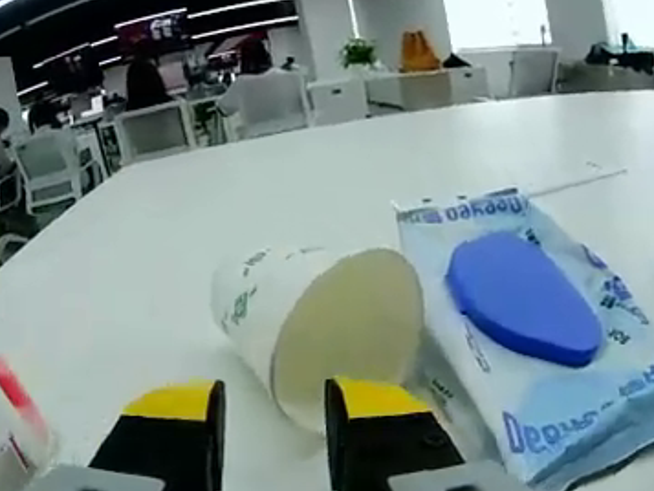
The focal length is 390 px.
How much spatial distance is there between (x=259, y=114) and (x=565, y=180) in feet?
7.83

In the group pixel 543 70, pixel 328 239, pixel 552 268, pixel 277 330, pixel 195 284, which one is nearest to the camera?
pixel 277 330

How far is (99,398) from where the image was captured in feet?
0.57

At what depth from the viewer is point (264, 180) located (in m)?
0.52

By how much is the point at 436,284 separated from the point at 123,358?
18.7cm

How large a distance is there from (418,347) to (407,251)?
8.5cm

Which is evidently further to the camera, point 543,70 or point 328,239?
point 543,70

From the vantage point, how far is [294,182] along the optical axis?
0.49 meters

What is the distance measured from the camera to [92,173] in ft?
8.76

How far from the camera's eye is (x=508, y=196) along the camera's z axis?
27.4 cm

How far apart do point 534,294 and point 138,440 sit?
0.610 feet

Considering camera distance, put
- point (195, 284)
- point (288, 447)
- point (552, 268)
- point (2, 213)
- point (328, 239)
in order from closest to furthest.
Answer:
point (288, 447) → point (552, 268) → point (195, 284) → point (328, 239) → point (2, 213)

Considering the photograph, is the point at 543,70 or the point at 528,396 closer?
the point at 528,396

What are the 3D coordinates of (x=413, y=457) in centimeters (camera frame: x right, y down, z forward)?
(2.0, 4.6, 7.4)

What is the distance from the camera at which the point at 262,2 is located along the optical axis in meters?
4.55

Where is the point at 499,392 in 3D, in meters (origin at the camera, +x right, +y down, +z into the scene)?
(0.066, 0.057, 0.130)

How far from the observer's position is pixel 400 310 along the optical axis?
15.0cm

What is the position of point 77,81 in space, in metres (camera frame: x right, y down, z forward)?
(-3.081, -1.985, 3.768)

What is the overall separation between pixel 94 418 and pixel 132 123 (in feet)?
8.03

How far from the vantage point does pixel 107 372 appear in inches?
7.61

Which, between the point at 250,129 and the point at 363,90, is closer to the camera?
the point at 250,129

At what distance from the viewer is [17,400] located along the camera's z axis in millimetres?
62

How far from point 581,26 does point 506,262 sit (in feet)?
9.63
